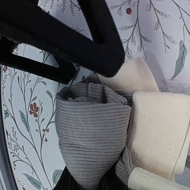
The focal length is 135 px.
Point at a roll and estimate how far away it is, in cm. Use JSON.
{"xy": [92, 134], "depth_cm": 6.3}
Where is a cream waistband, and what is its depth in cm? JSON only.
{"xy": [159, 130], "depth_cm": 6.3}
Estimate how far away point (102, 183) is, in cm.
6.0
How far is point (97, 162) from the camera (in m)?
0.061
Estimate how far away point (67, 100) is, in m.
0.070
